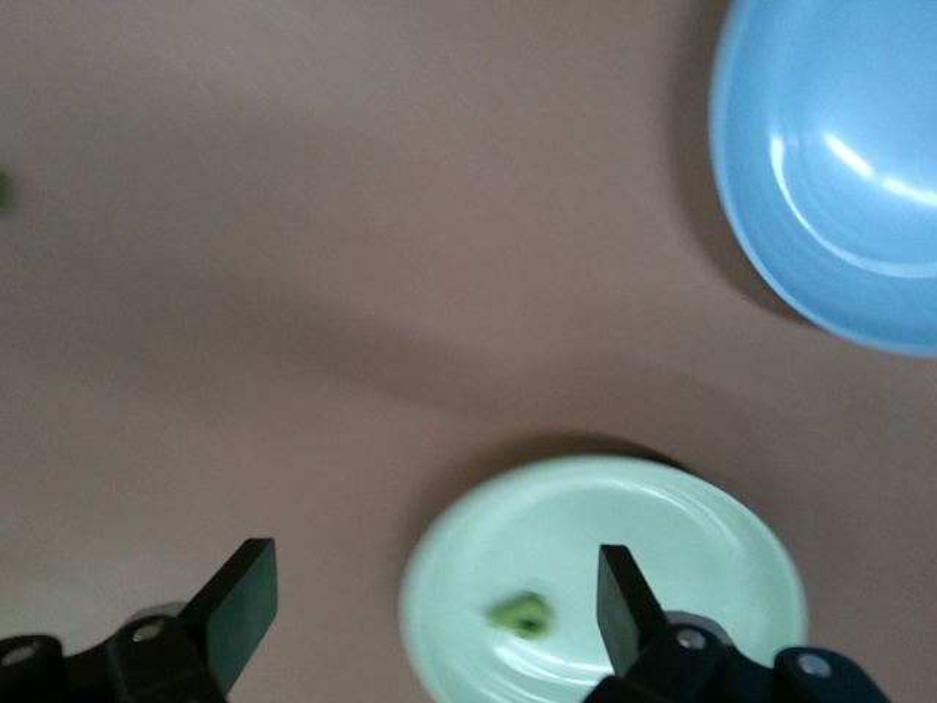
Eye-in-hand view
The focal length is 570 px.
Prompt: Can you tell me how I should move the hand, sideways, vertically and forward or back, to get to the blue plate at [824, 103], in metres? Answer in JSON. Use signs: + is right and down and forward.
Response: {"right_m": 0.147, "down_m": -0.156, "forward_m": 0.068}

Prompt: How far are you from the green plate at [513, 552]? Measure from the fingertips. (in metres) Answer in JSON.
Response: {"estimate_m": 0.133}

